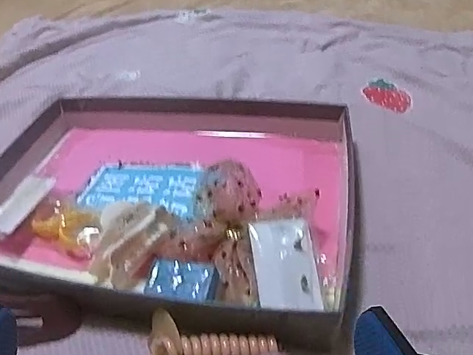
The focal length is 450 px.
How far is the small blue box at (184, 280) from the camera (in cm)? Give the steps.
Actual size: about 4.3 cm
Edge pixels: (149, 276), (216, 285)
Size in the image = sqrt((216 - 149)^2 + (285 - 276)^2) = 68 px
Depth = focal length * actual size / size in the image = 450 * 4.3 / 68 = 28.5 cm
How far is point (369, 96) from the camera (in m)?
0.450
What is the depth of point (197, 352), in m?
0.243
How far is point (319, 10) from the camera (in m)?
0.701
